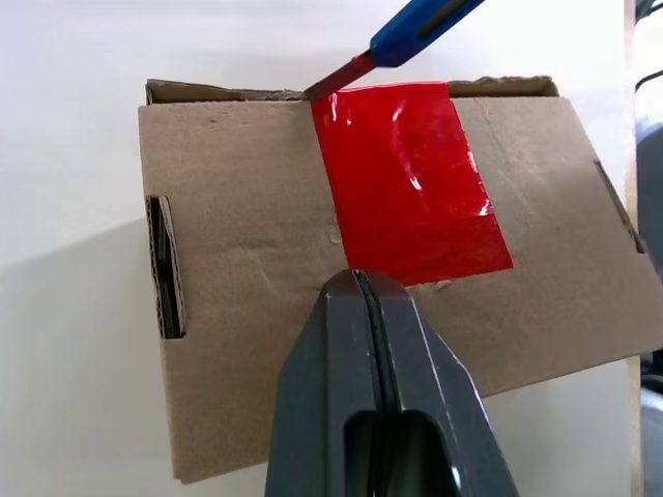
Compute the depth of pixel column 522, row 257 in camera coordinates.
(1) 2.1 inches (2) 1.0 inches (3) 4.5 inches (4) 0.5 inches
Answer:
3
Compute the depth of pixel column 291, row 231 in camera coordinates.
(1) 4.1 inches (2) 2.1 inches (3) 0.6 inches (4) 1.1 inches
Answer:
1
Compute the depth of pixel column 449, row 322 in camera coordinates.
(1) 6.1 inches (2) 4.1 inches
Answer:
2
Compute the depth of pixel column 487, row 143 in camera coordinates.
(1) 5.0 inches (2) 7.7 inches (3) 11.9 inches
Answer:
1
